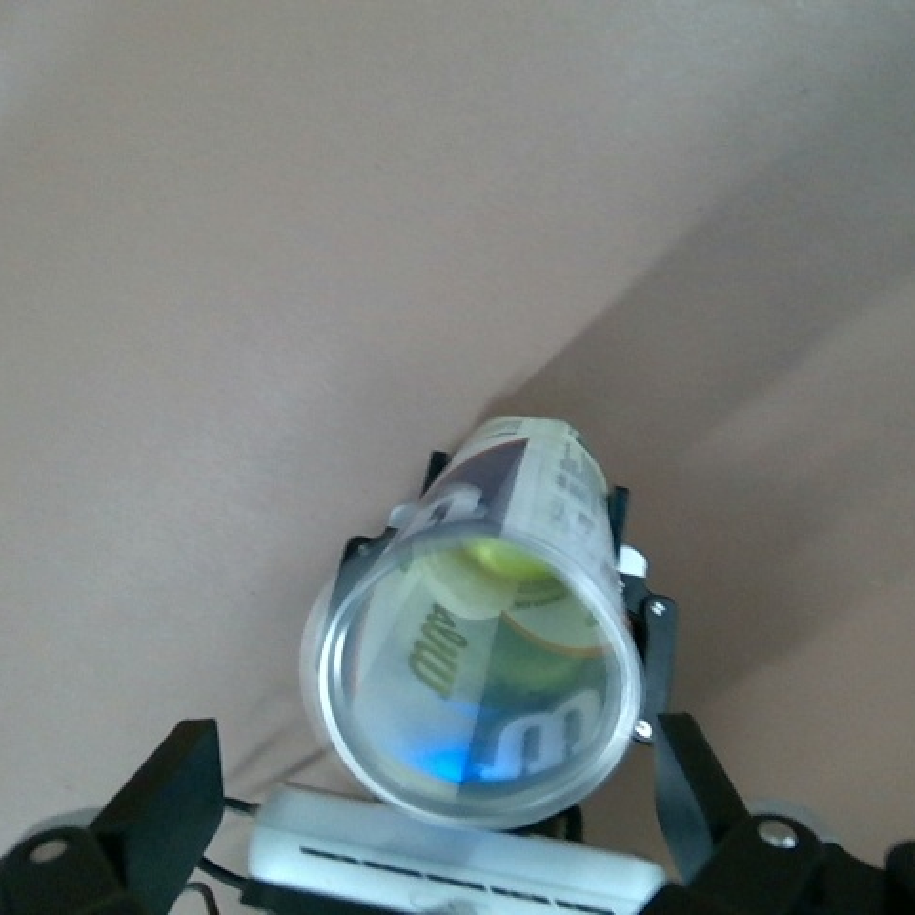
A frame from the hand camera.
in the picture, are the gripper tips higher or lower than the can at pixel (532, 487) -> lower
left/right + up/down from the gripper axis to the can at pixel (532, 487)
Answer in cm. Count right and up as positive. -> [2.3, 4.9]
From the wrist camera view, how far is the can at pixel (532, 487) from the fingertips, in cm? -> 6.4
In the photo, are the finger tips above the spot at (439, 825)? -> yes
